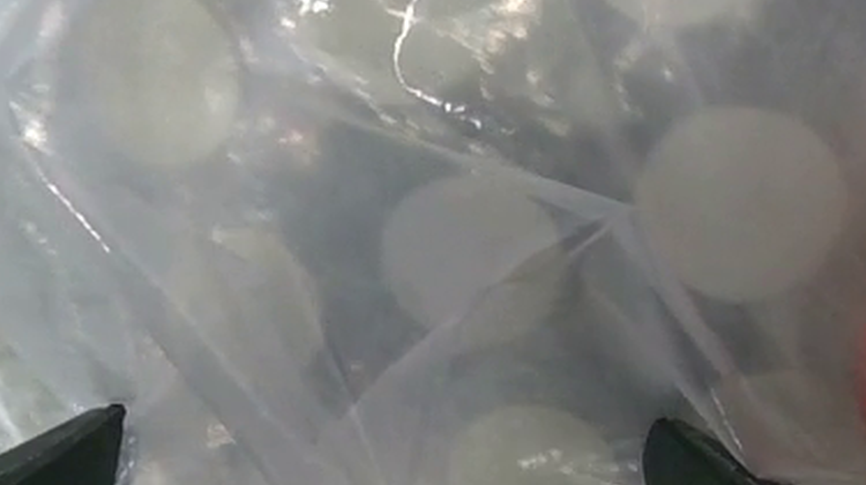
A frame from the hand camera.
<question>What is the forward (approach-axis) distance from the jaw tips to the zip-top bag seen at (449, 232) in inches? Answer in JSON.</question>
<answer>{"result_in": 0.9}</answer>
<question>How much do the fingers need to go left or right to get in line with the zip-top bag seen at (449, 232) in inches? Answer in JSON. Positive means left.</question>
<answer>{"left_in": -0.4}</answer>
